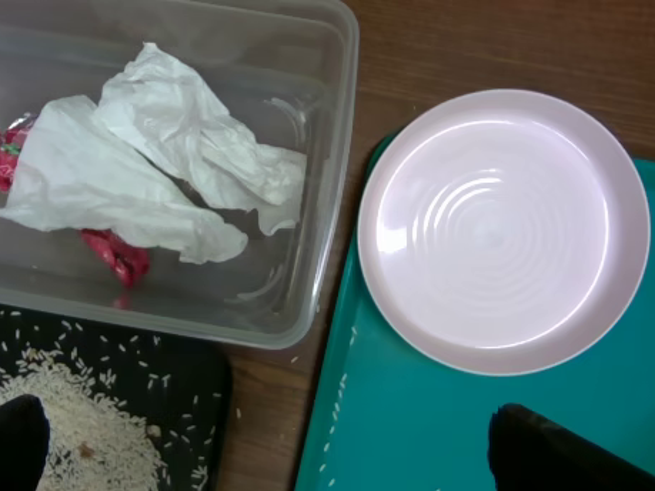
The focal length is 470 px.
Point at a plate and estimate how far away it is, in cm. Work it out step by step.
Position in the image: (505, 214)
Opposite edges: (358, 232), (650, 232)
Size in the image = 650 − 358 = 292 px
Physical size ≈ 18.7 cm
Depth = focal length × physical size / size in the image = 470 × 18.7 / 292 = 30.1 cm
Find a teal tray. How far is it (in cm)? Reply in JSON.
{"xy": [401, 456], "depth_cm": 32.1}
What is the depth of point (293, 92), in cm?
33.8
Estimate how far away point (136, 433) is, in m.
0.33
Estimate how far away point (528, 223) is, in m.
0.32
